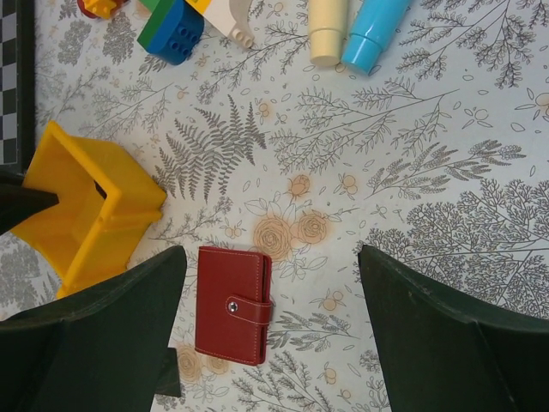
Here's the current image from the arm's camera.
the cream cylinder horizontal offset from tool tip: Right by 42 mm.
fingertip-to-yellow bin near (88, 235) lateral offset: Left by 174 mm.
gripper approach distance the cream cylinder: 205 mm.
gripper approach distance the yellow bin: 103 mm.
